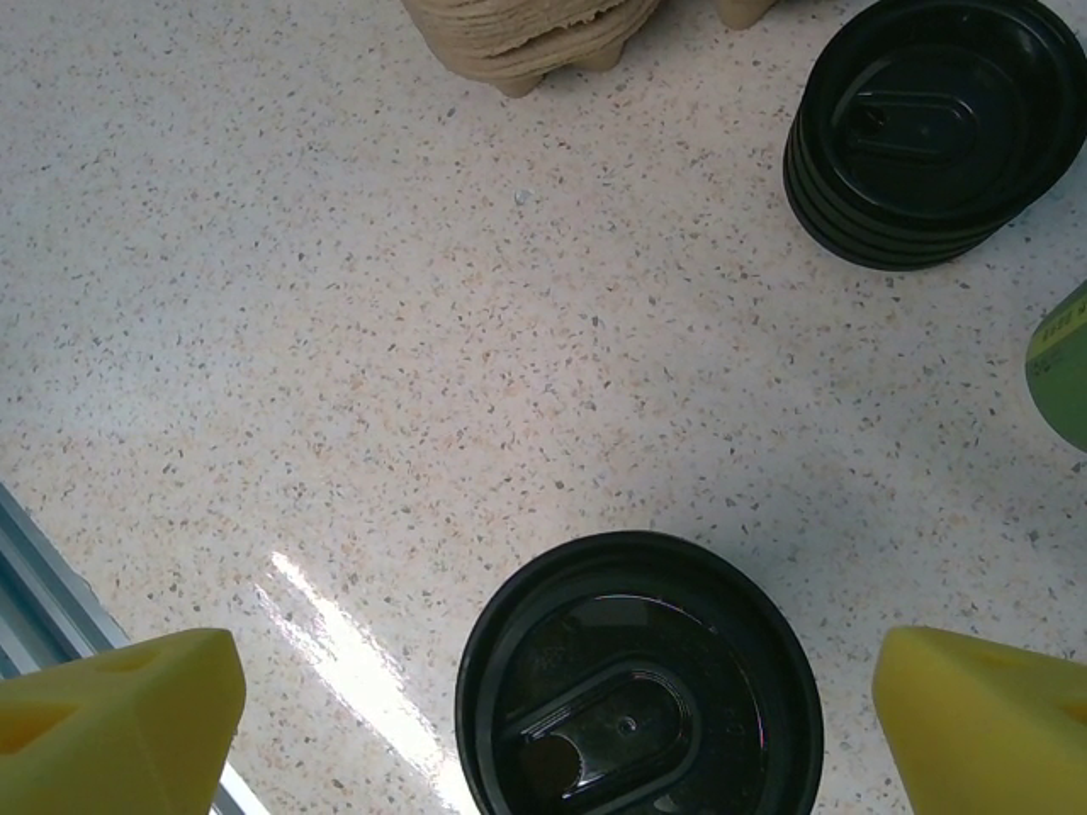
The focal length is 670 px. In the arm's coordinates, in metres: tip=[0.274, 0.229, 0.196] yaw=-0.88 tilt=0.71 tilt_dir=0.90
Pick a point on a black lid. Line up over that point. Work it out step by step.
Black lid: pixel (636, 680)
Going straight down, the gripper lands at: (605, 625)
Offset right in the image ≈ 0.007 m
Offset up in the image ≈ -0.012 m
Image right, in the arm's axes = (cos(yaw), sin(yaw)) = (cos(-0.88), sin(-0.88)) = (0.637, -0.771)
Image up, in the arm's axes = (-sin(yaw), cos(yaw)) = (0.771, 0.637)
Move = offset right × image right + offset up × image up = 0.007 × (0.637, -0.771) + (-0.012) × (0.771, 0.637) = (-0.005, -0.013) m
Target = tip + move = (0.274, 0.229) + (-0.005, -0.013) = (0.269, 0.216) m
Distance to move = √((-0.005)² + (-0.013)²) = 0.014 m
Lined up already (within 0.02 m)? 0.014 < 0.02, so yes
